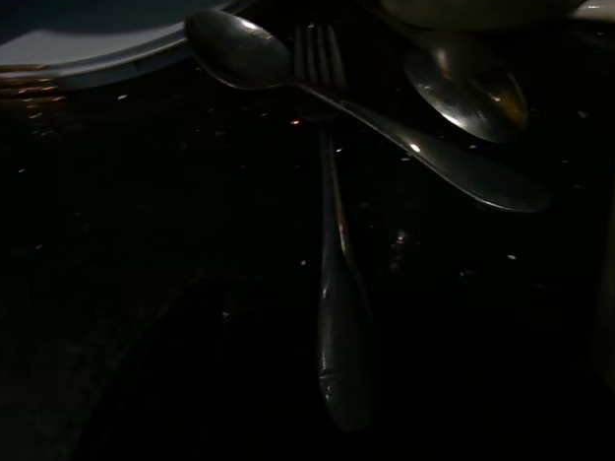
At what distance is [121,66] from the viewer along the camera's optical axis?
20.3 centimetres

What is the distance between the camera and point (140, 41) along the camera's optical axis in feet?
0.66

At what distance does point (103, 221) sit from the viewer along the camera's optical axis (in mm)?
163

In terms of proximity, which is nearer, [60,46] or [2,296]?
[2,296]

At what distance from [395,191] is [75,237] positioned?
0.11m

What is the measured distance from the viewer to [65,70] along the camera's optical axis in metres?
0.20

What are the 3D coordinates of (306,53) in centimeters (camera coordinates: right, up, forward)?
(0.0, 6.9, 15.4)

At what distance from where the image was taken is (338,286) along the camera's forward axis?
115 millimetres

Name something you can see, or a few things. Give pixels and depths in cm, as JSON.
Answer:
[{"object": "fork", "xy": [336, 279], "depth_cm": 11.6}]

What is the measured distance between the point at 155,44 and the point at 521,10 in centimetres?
17.6

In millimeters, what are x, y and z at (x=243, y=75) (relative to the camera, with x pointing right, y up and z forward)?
(-24, 59, 149)

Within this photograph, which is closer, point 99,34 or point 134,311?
point 134,311

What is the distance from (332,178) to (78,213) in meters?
0.11

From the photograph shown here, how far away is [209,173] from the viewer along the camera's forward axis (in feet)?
0.48

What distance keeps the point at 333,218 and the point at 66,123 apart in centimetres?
14.8

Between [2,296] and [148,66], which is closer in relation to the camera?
[2,296]

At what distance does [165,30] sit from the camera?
20.4 centimetres

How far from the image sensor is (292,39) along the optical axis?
160 millimetres
